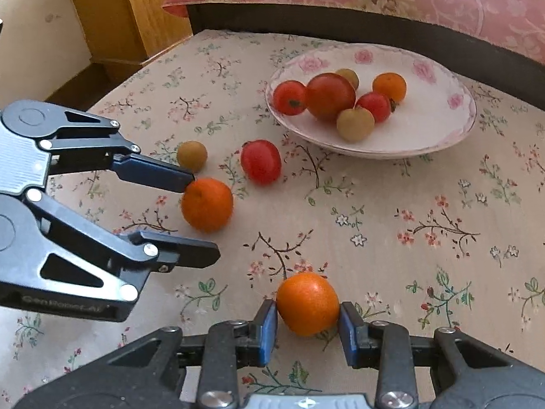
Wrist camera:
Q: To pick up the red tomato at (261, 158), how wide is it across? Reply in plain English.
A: The breadth of the red tomato at (261, 158) is about 1.1 inches.
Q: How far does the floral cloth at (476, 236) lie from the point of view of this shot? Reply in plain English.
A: As far as I can tell, the floral cloth at (476, 236) is 7.5 inches from the camera.
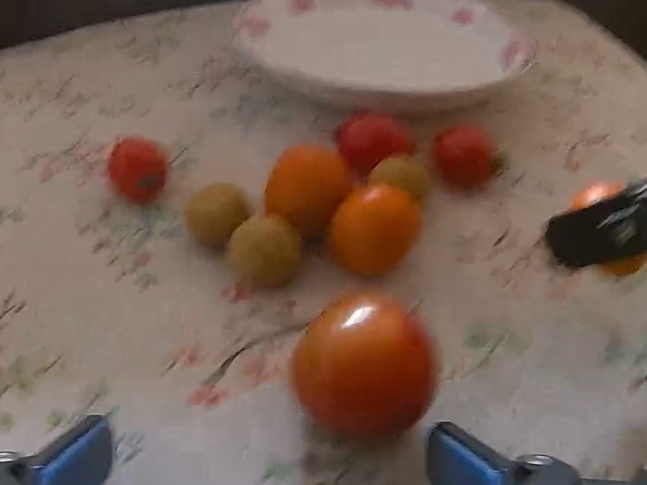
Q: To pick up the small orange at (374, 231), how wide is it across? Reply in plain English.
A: The breadth of the small orange at (374, 231) is about 1.2 inches.
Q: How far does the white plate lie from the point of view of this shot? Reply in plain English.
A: As far as I can tell, the white plate is 13.0 inches from the camera.
